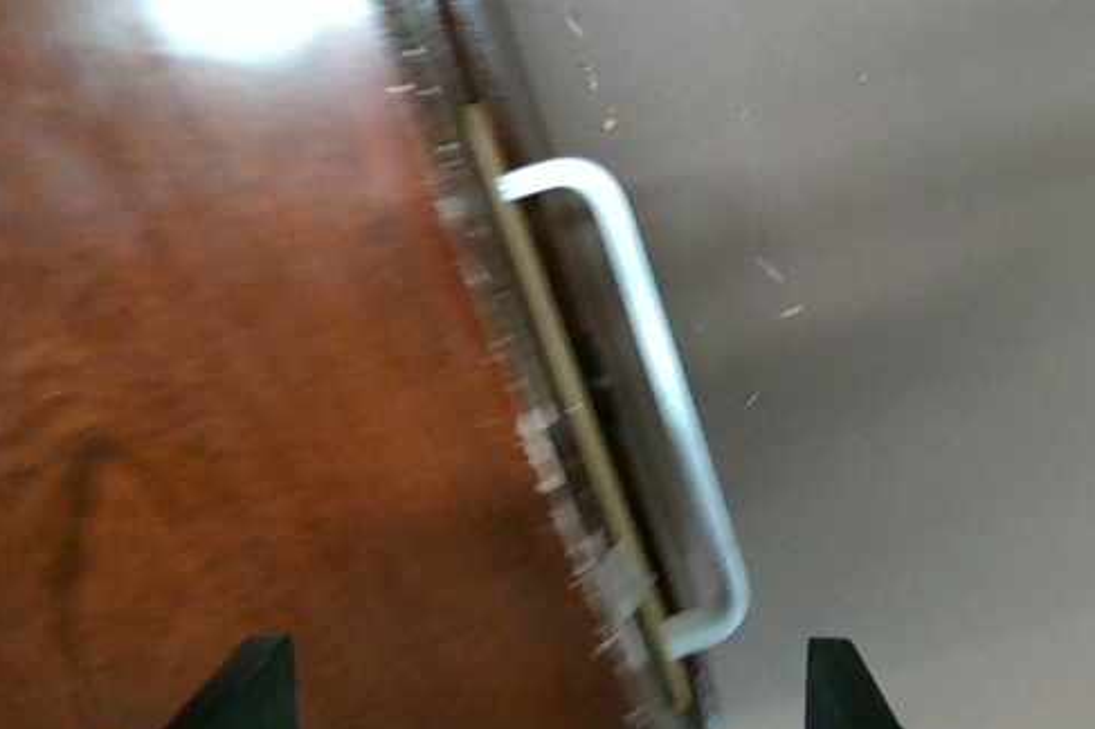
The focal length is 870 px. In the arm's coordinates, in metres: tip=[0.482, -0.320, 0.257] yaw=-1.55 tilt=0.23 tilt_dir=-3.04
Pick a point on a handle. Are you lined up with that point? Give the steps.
Handle: at (698, 628)
Where the gripper would land: (560, 516)
Error right in the image ~ 0.041 m
Error up in the image ~ -0.075 m
Image right, in the arm's axes = (cos(yaw), sin(yaw)) = (cos(-1.55), sin(-1.55)) = (0.021, -1.000)
Image up, in the arm's axes = (-sin(yaw), cos(yaw)) = (1.000, 0.021)
Move = error right * image right + error up * image up = 0.041 * (0.021, -1.000) + (-0.075) * (1.000, 0.021) = (-0.074, -0.043) m
Target = tip + move = (0.482, -0.320) + (-0.074, -0.043) = (0.408, -0.363) m
Length of the move = sqrt((-0.074)**2 + (-0.043)**2) = 0.086 m
Lined up (within 0.02 m)? 0.086 >= 0.02, so no
